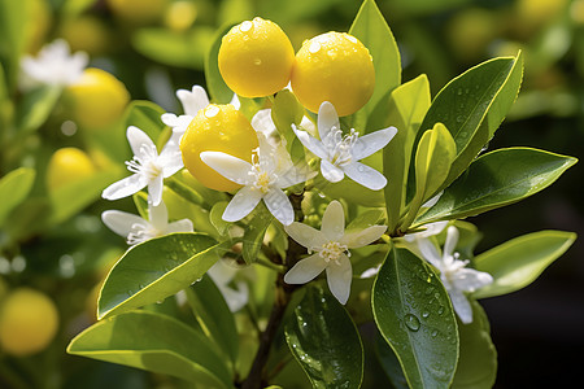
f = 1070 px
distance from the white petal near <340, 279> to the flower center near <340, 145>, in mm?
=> 47
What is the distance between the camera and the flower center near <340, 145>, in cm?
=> 34.3
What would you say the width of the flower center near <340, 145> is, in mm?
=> 9
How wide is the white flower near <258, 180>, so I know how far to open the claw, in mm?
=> 33
